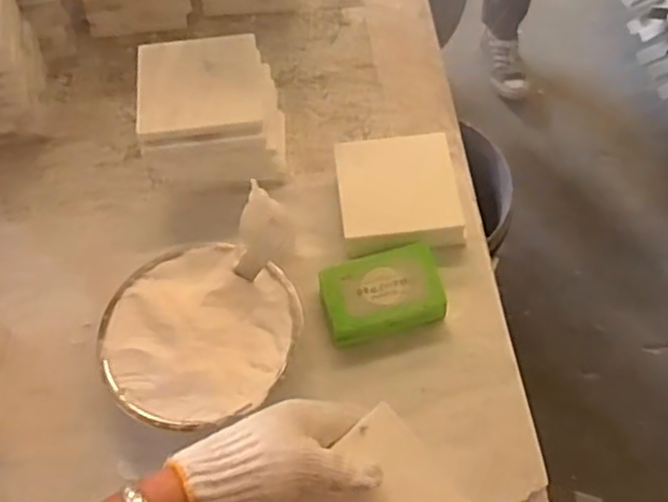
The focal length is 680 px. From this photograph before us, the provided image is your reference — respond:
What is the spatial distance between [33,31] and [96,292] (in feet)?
0.978

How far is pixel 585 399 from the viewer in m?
1.495

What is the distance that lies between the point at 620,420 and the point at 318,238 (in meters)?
1.140

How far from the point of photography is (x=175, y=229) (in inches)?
24.77

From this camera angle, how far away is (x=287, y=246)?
1.948 feet

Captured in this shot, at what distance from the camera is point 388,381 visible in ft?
1.719

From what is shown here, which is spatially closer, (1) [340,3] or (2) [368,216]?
(2) [368,216]

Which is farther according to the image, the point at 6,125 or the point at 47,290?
the point at 6,125

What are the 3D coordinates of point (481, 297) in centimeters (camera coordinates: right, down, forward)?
(12.4, 3.9, 56.3)

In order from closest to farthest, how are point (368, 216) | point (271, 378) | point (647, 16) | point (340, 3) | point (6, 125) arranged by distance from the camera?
point (271, 378)
point (368, 216)
point (6, 125)
point (340, 3)
point (647, 16)

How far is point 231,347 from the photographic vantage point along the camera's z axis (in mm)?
522

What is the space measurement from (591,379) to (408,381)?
3.699 ft

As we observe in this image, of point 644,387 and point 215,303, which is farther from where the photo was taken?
point 644,387

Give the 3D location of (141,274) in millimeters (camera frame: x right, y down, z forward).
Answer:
(-152, 20, 553)

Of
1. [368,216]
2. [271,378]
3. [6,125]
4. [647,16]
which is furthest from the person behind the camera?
[647,16]

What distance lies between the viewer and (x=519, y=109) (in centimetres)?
183.1

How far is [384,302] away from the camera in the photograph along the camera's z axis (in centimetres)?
53.6

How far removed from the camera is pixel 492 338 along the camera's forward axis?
541 mm

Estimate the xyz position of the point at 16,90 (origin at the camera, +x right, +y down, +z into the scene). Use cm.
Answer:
(-28.6, -14.3, 64.9)

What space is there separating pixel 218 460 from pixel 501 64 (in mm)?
1573

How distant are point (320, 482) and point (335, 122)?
37.9 cm

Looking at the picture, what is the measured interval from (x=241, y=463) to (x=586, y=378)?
1.287 metres

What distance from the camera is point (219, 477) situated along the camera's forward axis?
39.5 cm
